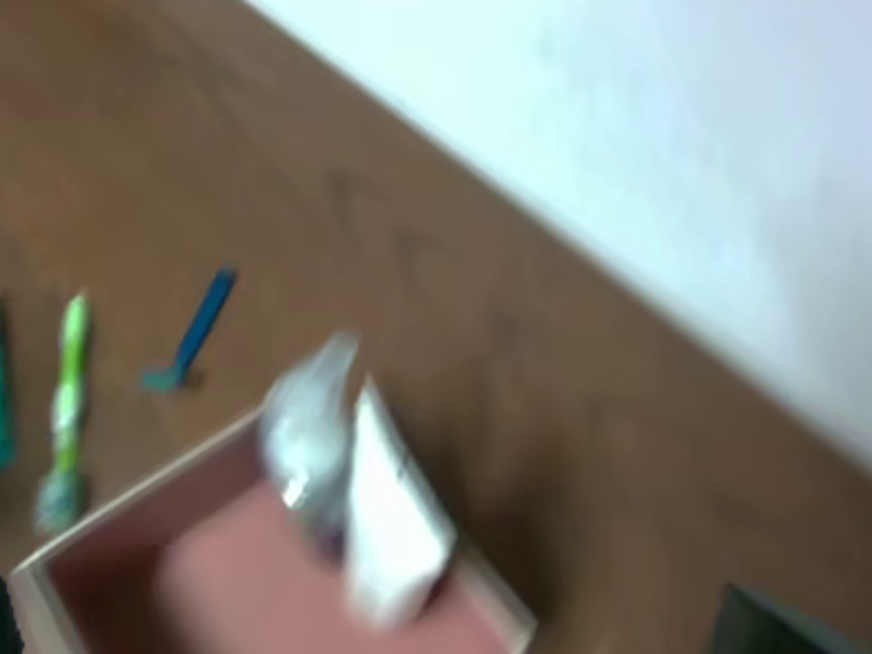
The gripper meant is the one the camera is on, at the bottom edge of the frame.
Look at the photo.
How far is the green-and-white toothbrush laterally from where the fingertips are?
From here, 19 cm to the left.
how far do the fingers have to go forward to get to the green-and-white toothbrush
32 cm or so.
